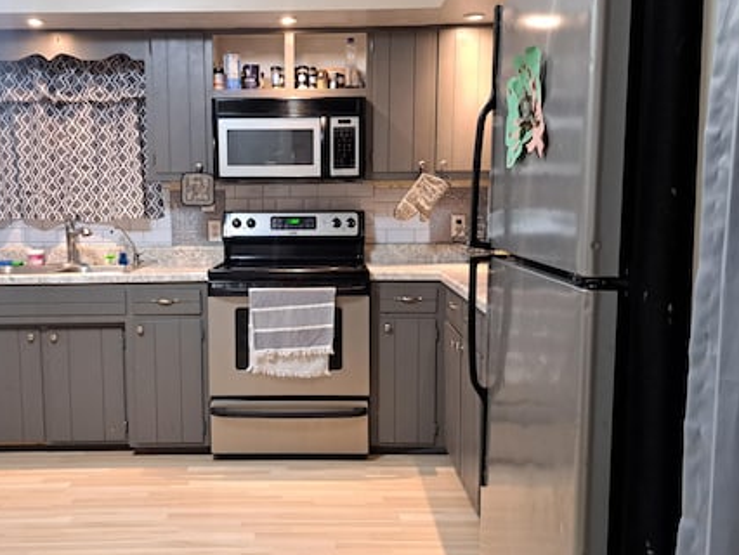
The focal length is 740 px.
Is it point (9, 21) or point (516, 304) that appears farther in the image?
point (9, 21)

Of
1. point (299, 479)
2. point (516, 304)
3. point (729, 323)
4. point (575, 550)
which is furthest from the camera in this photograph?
point (299, 479)

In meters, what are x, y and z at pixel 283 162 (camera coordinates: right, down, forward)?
(-0.44, -0.59, 3.76)

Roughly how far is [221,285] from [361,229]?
2.89 ft

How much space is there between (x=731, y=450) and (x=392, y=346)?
9.21ft

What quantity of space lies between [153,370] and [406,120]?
1.81 metres

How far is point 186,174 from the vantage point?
12.5ft

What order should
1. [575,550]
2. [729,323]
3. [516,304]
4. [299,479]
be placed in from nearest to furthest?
[729,323]
[575,550]
[516,304]
[299,479]

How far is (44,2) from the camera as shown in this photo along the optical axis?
3386mm

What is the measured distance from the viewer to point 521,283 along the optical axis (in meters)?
1.57

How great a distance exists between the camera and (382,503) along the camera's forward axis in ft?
10.3

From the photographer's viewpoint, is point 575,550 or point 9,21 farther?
point 9,21

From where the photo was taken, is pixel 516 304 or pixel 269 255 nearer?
pixel 516 304

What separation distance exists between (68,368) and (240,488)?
1104mm

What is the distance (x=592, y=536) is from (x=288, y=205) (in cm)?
309

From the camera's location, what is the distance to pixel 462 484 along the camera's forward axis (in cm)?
330

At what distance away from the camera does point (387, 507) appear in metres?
3.11

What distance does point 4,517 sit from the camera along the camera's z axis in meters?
2.88

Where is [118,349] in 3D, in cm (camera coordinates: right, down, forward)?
(-126, 36, 361)

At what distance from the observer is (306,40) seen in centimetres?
399

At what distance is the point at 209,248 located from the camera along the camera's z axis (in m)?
4.12

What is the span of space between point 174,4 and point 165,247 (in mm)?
1318

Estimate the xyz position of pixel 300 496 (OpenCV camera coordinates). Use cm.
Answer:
(-30, 96, 319)
